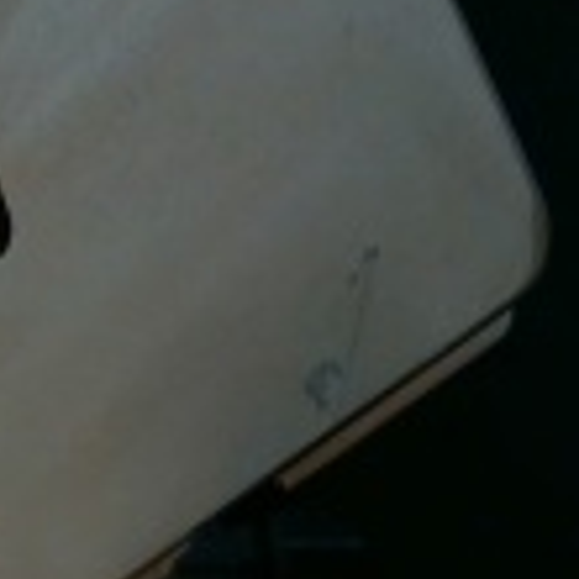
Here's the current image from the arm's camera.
Question: How far apart are point (x=455, y=150) and point (x=481, y=418) in real space, point to point? Answer in mm. Leave out the unit.
Answer: 112

Question: How far apart are point (x=355, y=334) and point (x=355, y=323) in real space, point to point? Answer in mm. Leave out the unit.
Answer: 1

Question: How far apart are point (x=497, y=434) and point (x=265, y=150) in real space, point to point? Answer in mm. Leave out the unit.
Answer: 119

Question: Along the viewing direction, how far away is point (x=497, y=434)? Answer in mm. Leave out the unit.
Answer: 215

Question: Which one is closer to the lens, point (x=355, y=334) or point (x=481, y=418), in this image?
Answer: point (x=355, y=334)

Question: Depth to point (x=265, y=150), please. Answer in mm. Leave out the unit.
Answer: 119

Question: Report the depth value at point (x=455, y=150). Answer in mm. Leave out the unit.
Answer: 114

